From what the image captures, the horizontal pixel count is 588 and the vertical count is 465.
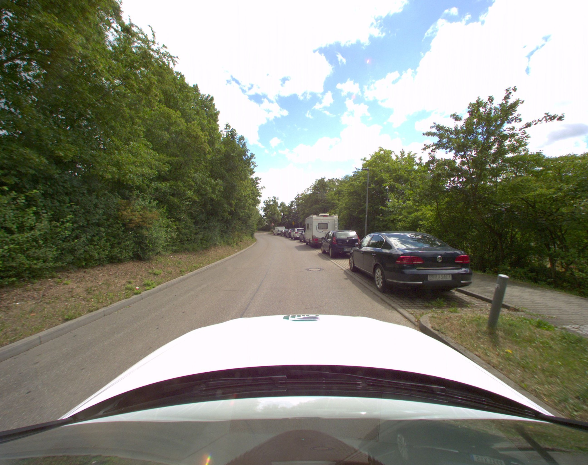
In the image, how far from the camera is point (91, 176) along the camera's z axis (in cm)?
568

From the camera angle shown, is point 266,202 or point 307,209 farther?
point 266,202

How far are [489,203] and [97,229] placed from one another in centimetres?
1280

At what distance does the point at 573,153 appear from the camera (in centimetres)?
634

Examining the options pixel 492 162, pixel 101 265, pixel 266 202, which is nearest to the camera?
pixel 101 265

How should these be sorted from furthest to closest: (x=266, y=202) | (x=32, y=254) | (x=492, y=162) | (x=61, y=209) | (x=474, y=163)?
1. (x=266, y=202)
2. (x=492, y=162)
3. (x=474, y=163)
4. (x=61, y=209)
5. (x=32, y=254)

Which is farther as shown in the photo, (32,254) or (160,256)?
(160,256)

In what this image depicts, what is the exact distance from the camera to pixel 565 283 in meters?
6.54

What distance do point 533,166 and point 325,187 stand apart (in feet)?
124

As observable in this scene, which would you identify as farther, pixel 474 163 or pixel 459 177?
pixel 459 177

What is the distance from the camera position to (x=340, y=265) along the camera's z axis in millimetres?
9580

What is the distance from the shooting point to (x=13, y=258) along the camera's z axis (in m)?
4.11

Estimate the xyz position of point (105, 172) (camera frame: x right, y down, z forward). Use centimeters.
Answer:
(-475, -143, 544)

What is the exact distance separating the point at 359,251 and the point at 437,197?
446 centimetres

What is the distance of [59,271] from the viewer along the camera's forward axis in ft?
16.6

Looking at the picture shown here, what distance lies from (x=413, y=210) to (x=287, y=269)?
1018cm

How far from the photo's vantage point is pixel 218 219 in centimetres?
1563

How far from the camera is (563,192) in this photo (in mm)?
5788

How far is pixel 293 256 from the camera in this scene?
44.9 ft

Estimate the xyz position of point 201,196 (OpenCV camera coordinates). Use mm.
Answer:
(-5038, -1812, 11506)

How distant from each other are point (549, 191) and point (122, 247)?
1234 centimetres

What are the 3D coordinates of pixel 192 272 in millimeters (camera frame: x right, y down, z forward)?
(-3736, 1433, 7741)

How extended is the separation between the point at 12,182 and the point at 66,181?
2.95ft
